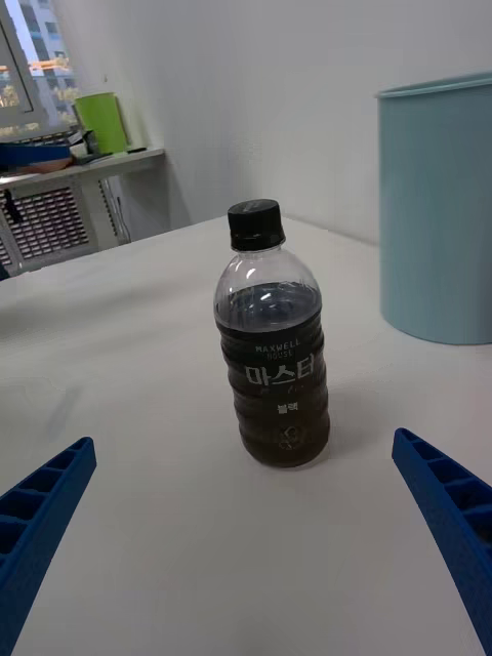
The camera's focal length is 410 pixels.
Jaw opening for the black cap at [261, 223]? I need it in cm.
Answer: 3 cm
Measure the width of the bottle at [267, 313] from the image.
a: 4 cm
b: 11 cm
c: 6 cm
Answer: c
